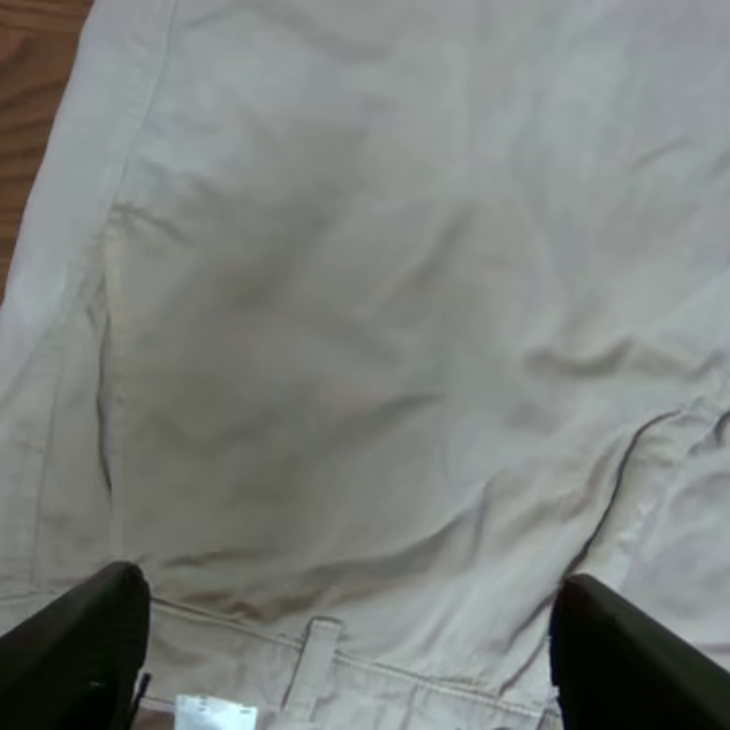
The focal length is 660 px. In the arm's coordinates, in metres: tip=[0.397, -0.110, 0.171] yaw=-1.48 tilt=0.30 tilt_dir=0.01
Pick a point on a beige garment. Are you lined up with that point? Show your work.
Beige garment: pixel (445, 236)
Going straight down, the gripper lands at: (343, 382)
Gap right in the picture ≈ 0.039 m
Gap up in the picture ≈ 0.059 m
Picture right, in the arm's axes = (cos(yaw), sin(yaw)) = (cos(-1.48), sin(-1.48)) = (0.091, -0.996)
Picture up, in the arm's axes = (-sin(yaw), cos(yaw)) = (0.996, 0.091)
Move = gap right * picture right + gap up * picture up = 0.039 * (0.091, -0.996) + 0.059 * (0.996, 0.091) = (0.062, -0.033) m
New position = tip + move = (0.397, -0.110) + (0.062, -0.033) = (0.459, -0.143) m
Distance to move = sqrt(0.062^2 + (-0.033)^2) = 0.070 m
Lined up (within 0.02 m)? 0.070 >= 0.02, so no
